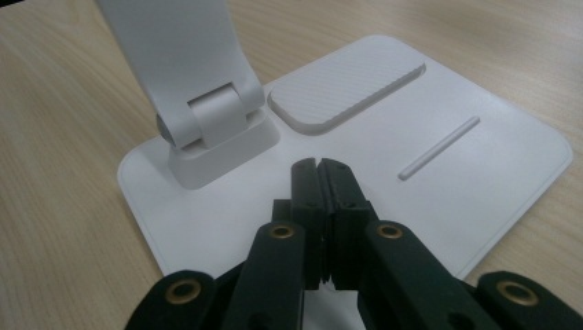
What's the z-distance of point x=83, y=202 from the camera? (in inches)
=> 5.3
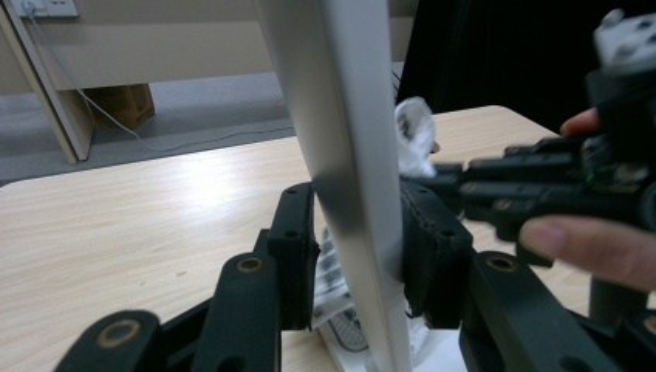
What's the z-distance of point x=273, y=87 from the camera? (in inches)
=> 92.1
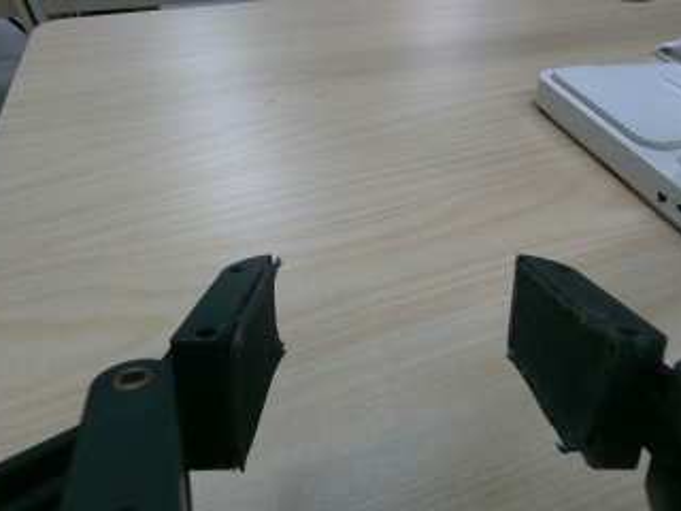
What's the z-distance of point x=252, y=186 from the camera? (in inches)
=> 9.0
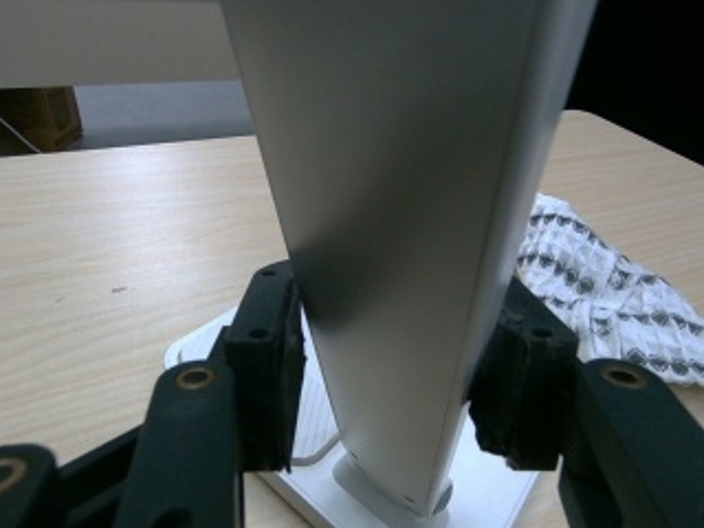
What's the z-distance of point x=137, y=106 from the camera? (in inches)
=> 84.8
